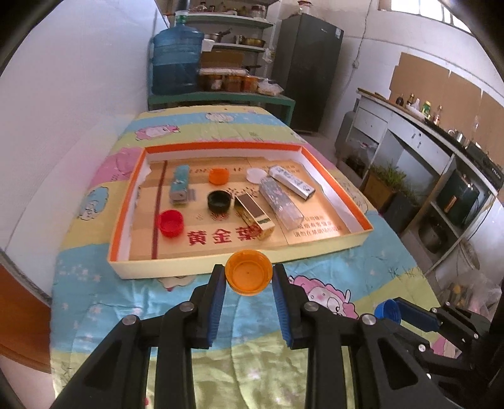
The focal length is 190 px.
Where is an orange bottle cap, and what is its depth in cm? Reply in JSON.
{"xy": [248, 272], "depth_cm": 12.7}
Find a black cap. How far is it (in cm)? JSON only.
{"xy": [218, 201], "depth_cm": 23.6}
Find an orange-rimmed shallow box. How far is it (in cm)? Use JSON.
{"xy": [126, 201], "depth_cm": 19.5}
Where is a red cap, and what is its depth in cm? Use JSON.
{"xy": [170, 222], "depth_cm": 21.1}
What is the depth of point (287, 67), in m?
1.502
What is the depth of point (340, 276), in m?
0.198
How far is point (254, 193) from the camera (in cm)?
27.1
